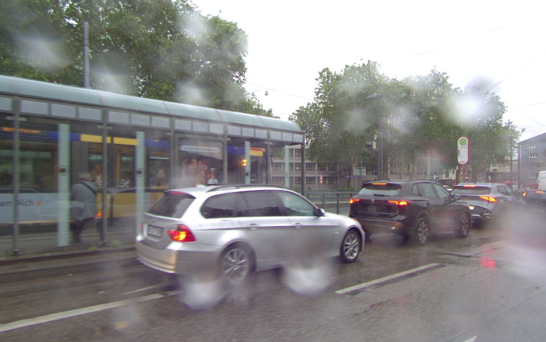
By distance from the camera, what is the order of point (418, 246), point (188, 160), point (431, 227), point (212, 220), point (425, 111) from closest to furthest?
1. point (212, 220)
2. point (188, 160)
3. point (418, 246)
4. point (431, 227)
5. point (425, 111)

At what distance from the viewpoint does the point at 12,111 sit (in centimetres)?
538

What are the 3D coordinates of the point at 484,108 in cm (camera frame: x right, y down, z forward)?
(3871, -1101, 6515)

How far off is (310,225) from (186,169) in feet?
10.4

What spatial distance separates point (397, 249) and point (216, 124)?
5.08 meters

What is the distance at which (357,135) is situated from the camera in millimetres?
50976

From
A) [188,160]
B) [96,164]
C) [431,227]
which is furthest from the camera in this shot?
[431,227]

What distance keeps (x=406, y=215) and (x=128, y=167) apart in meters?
7.39

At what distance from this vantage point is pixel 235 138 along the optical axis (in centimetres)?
1041

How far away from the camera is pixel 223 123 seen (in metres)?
8.15

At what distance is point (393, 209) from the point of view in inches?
339

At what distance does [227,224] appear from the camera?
4.76 meters

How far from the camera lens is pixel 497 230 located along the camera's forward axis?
11.9 meters

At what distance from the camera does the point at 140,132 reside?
6845 millimetres

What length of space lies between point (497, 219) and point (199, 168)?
10916 millimetres

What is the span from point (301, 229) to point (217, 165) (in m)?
3.03

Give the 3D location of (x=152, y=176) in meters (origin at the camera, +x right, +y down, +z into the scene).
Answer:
(-3.55, 0.16, 9.81)

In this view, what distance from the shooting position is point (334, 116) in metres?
50.7

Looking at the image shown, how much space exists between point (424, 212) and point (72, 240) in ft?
26.6

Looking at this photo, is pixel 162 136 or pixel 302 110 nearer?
pixel 162 136

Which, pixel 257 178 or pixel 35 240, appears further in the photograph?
pixel 257 178

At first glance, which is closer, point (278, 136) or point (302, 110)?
point (278, 136)

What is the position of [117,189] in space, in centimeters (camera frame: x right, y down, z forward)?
(-428, 48, 916)
